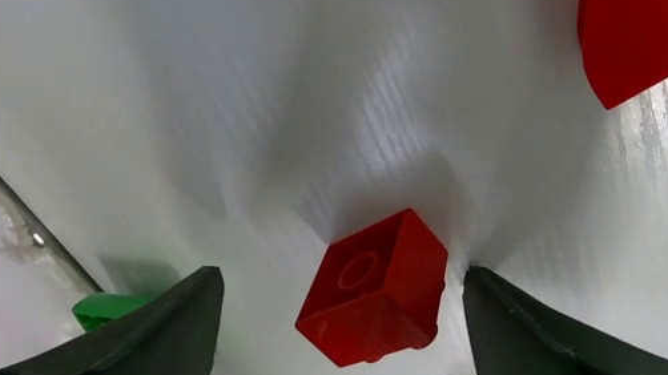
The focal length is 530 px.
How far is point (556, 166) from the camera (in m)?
0.122
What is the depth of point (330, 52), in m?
0.119
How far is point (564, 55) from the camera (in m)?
0.106
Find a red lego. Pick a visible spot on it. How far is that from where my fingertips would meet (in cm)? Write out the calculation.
Where the fingertips would meet: pixel (341, 275), depth ≈ 14.9 cm
Red lego: pixel (375, 291), depth ≈ 12.2 cm
Ahead = object depth − fingertip depth = 12.2 − 14.9 = -2.7 cm
Right of the fingertips ≈ 0.8 cm
Down from the fingertips ≈ 0.0 cm
Total distance = √(ahead² + right² + down²) = √((-2.7)² + 0.8² + 0.0²) = 2.8 cm
